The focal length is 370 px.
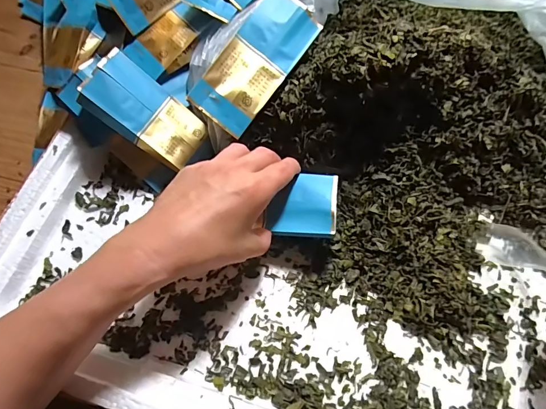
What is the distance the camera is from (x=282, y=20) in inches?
12.74

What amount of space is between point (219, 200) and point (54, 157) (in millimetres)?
206

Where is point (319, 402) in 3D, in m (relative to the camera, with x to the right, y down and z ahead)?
(0.036, 0.152, 0.278)

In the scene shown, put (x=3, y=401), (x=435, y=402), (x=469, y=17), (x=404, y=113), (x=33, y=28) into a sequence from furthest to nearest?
(x=33, y=28) → (x=469, y=17) → (x=404, y=113) → (x=435, y=402) → (x=3, y=401)

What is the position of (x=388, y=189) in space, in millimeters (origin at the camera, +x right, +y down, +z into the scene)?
(102, -13, 323)

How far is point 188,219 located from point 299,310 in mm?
132

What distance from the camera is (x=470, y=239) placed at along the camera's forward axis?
0.329 metres

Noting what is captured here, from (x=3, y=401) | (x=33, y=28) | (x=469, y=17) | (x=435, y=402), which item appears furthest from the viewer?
(x=33, y=28)

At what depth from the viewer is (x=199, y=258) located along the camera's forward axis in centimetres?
23.9

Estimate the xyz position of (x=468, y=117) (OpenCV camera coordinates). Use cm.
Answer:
(17.0, -7.6, 31.7)

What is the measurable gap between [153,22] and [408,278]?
0.357m

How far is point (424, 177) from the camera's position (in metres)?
0.326

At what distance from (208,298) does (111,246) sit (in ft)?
0.353

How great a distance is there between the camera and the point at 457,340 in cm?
29.4

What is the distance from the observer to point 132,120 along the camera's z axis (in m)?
0.332

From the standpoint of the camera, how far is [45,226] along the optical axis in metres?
0.338

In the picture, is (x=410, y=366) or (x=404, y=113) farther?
(x=404, y=113)

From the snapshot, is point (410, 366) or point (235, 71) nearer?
point (410, 366)

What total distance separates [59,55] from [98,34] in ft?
0.157

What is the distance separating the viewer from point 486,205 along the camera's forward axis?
345 mm

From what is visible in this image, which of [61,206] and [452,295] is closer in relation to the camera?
[452,295]

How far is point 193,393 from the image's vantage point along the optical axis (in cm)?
26.9

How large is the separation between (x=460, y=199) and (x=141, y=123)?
0.982 feet
